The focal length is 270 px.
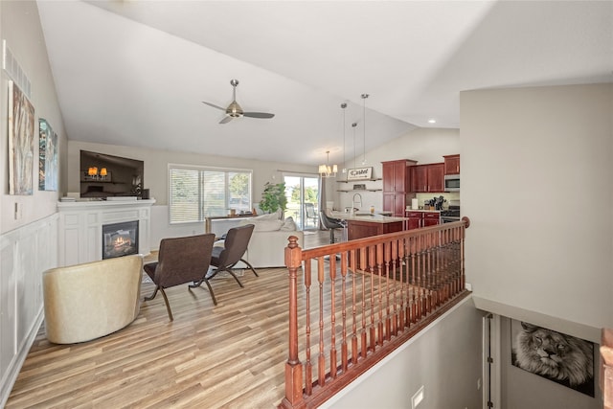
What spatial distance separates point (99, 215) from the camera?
15.1 ft

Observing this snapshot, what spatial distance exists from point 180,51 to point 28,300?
3.28m

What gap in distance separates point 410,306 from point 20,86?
3.73 metres

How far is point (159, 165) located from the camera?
6555 mm

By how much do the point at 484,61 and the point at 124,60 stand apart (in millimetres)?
4398

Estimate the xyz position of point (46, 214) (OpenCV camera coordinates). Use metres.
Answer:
(-2.93, 0.11, 3.04)

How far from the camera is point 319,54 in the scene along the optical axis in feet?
8.89

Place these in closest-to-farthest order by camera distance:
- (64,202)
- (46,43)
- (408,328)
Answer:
(408,328) < (46,43) < (64,202)

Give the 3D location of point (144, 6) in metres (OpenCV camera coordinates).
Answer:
(-1.31, -1.60, 2.18)

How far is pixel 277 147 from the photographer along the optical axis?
25.1 feet

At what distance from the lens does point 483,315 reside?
12.6 ft

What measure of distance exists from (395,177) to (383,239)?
6439 mm

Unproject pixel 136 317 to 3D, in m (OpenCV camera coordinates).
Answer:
(-1.74, 1.16, 2.76)

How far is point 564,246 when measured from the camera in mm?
2957

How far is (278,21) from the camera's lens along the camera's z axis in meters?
2.23

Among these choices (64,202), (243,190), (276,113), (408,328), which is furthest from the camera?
(243,190)

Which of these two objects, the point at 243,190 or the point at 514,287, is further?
the point at 243,190

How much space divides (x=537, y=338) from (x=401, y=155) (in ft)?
19.2

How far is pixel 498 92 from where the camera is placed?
332 cm

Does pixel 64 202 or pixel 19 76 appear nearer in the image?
pixel 19 76

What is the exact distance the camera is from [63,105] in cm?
441

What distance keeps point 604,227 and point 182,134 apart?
22.7ft
